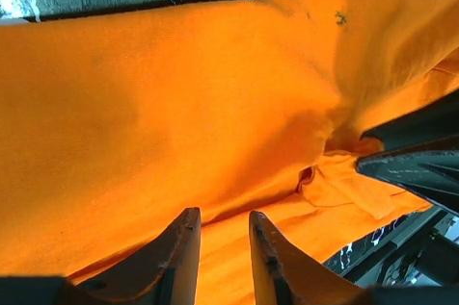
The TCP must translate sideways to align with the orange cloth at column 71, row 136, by 5.6 cm left.
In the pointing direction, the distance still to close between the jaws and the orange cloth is 1.5 cm.
